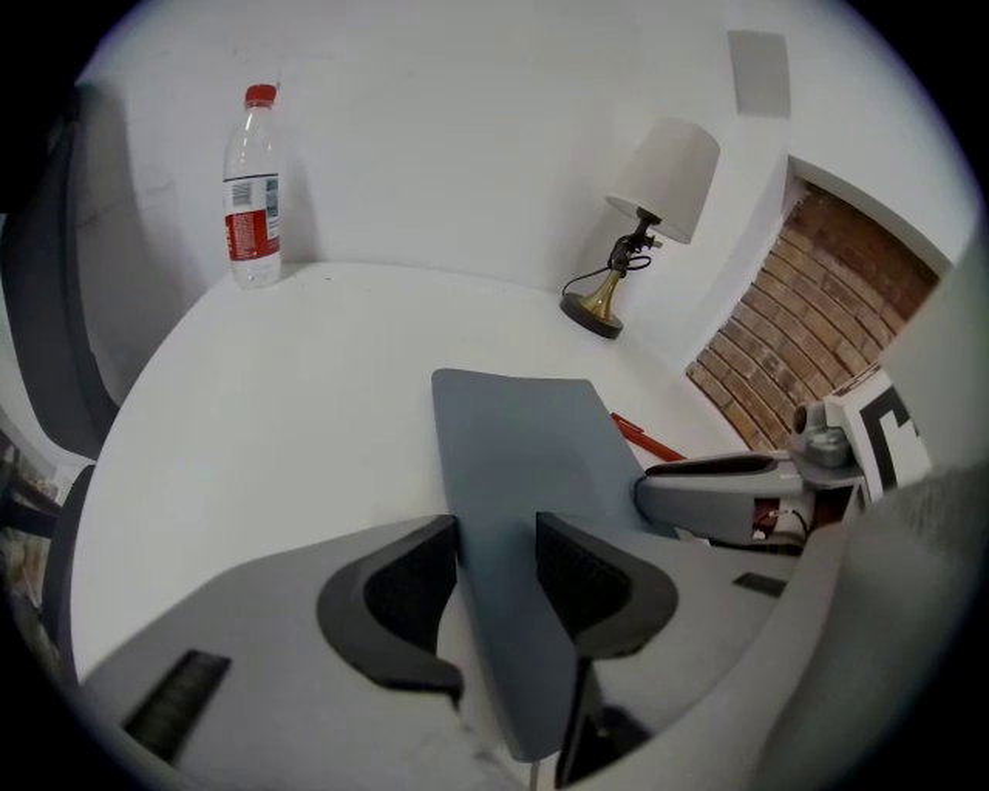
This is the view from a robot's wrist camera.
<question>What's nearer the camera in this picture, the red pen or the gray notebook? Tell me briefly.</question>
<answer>The gray notebook.</answer>
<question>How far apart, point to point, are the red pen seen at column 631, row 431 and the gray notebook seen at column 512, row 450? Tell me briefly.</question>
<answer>Close to 138 millimetres.</answer>
